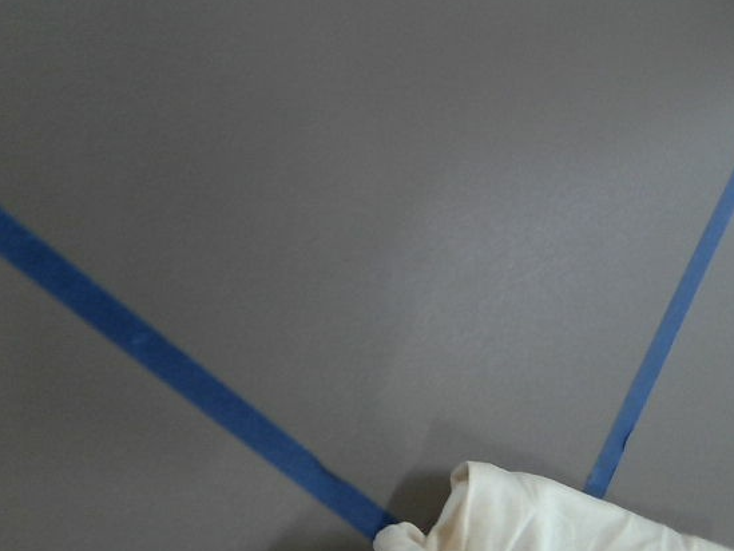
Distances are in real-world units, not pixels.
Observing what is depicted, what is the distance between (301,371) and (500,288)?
8.3 cm

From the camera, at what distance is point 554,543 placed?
213mm

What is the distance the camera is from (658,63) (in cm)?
28.5

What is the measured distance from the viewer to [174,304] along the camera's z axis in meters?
0.19

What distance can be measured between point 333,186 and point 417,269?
42 mm

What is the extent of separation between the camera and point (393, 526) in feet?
0.64

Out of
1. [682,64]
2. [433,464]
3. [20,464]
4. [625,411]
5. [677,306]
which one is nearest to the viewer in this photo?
[20,464]

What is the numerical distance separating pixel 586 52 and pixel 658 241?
0.288ft

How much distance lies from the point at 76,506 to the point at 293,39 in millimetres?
161

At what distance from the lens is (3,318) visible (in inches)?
6.74

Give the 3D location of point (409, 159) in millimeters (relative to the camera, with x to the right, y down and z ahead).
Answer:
(16, -42, 227)

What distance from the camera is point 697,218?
0.915 ft

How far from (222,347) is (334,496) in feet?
0.19

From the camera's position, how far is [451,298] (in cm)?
22.4

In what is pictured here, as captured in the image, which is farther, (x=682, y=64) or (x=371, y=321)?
(x=682, y=64)

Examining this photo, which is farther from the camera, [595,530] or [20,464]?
[595,530]

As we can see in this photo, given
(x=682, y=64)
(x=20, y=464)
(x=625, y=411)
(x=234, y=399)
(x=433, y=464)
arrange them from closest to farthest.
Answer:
(x=20, y=464)
(x=234, y=399)
(x=433, y=464)
(x=625, y=411)
(x=682, y=64)

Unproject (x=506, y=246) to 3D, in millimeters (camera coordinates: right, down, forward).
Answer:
(53, -11, 237)

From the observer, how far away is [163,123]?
0.645 feet

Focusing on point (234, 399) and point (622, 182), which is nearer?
point (234, 399)

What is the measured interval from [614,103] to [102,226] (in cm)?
21.3

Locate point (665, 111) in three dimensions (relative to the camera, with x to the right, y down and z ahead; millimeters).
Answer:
(137, -75, 282)

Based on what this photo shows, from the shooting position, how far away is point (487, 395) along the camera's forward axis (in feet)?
0.73
